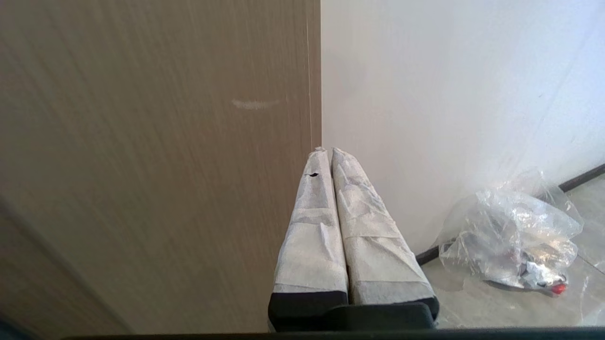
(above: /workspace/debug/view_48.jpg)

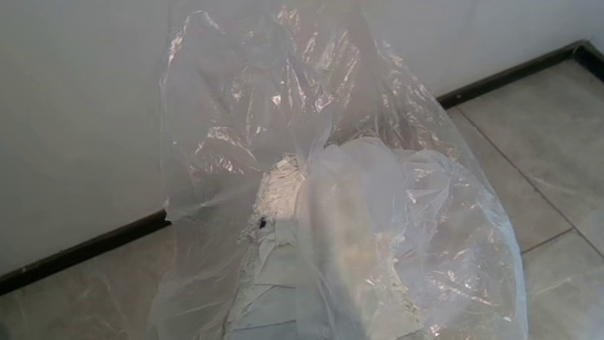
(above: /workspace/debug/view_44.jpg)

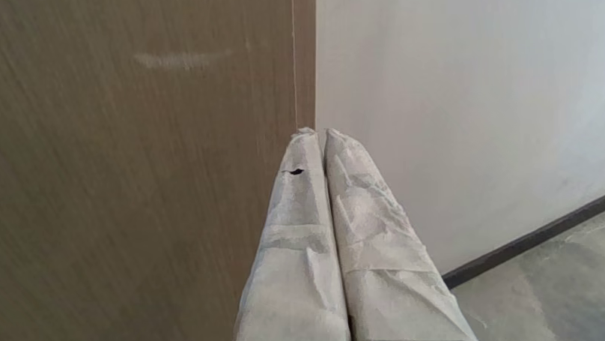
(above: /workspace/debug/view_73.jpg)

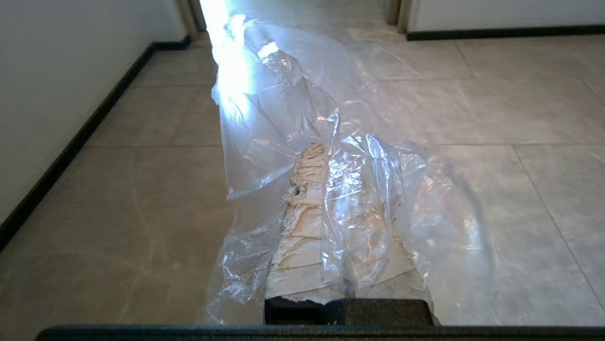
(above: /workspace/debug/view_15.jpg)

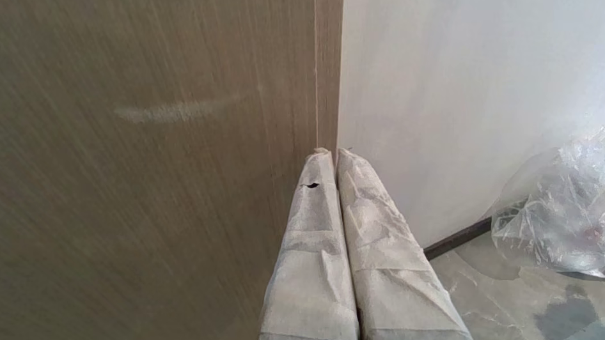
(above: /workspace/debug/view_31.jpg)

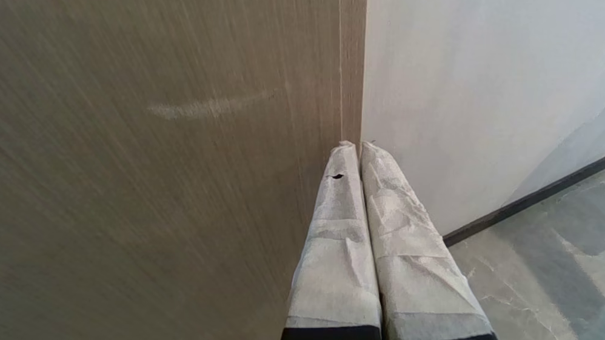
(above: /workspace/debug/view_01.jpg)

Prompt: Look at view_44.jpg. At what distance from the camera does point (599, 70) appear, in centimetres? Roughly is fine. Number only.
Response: 108

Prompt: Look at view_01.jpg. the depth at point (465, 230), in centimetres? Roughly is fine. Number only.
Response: 81

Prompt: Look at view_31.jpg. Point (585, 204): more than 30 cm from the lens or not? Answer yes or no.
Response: Yes.

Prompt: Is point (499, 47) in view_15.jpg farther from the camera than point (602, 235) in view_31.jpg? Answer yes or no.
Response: Yes.

